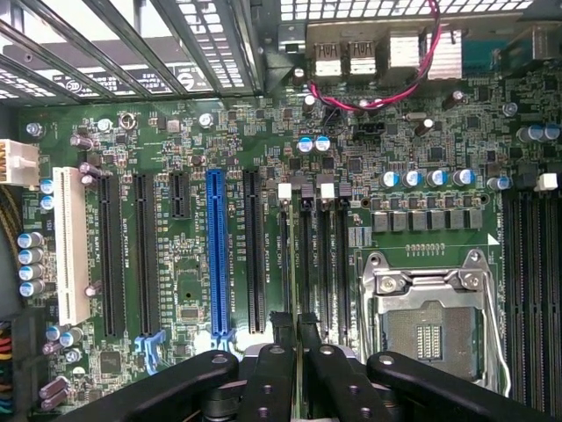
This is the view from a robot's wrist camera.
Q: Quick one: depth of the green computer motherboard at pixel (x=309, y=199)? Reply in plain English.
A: Depth: 18.1 cm.
